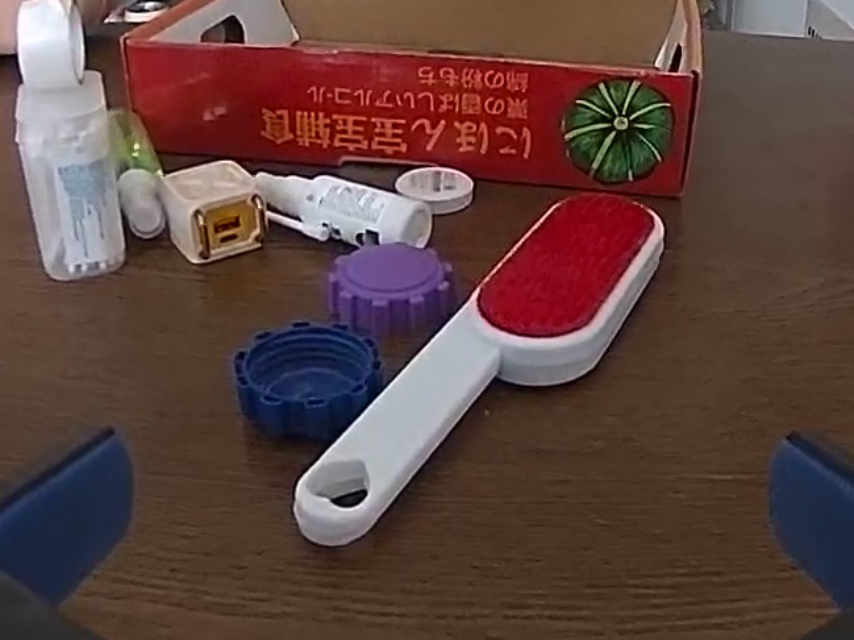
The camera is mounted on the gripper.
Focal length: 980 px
> In which direction, right or left, would the charger plug travel across the frame if it were taken away from the middle?
left
> Trading the positions of the charger plug and the purple cap at [394, 285], which of them, the purple cap at [394, 285] or the charger plug, moves to the right?
the charger plug
